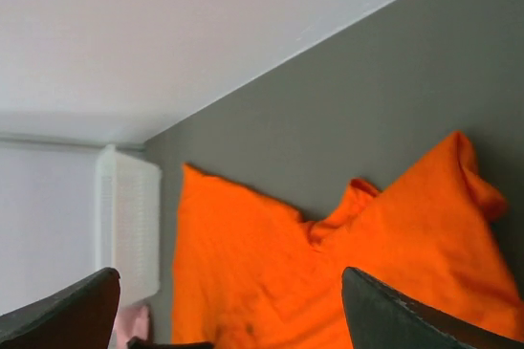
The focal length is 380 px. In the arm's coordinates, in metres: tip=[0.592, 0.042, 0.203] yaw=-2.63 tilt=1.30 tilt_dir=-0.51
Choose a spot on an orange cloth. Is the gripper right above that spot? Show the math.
Orange cloth: at (256, 269)
Going straight down, the gripper lands at: (446, 270)
Gap right in the picture ≈ -0.255 m
Gap up in the picture ≈ -0.007 m
Picture right, in the arm's axes = (cos(yaw), sin(yaw)) = (cos(-2.63), sin(-2.63)) = (-0.872, -0.490)
Picture up, in the arm's axes = (-sin(yaw), cos(yaw)) = (0.490, -0.872)
Move = gap right × picture right + gap up × picture up = -0.255 × (-0.872, -0.490) + (-0.007) × (0.490, -0.872) = (0.219, 0.131) m
Target = tip + move = (0.592, 0.042) + (0.219, 0.131) = (0.811, 0.173) m
Distance to move = √(0.219² + 0.131²) = 0.255 m
Lined up (within 0.02 m)? 0.255 ≥ 0.02, so no
